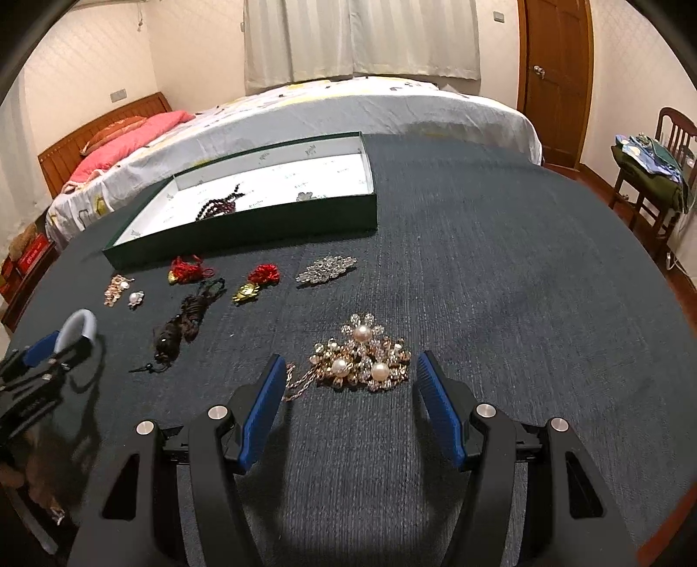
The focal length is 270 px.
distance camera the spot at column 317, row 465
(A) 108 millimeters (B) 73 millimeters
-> A
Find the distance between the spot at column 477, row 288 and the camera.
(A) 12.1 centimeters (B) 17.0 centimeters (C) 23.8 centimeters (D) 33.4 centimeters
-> B
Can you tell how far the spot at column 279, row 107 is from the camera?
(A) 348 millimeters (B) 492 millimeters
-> B
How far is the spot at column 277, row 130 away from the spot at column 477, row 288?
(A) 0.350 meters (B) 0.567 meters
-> B
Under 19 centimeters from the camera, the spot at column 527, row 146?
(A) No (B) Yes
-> A
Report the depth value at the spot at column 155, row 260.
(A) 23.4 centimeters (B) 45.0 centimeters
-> A
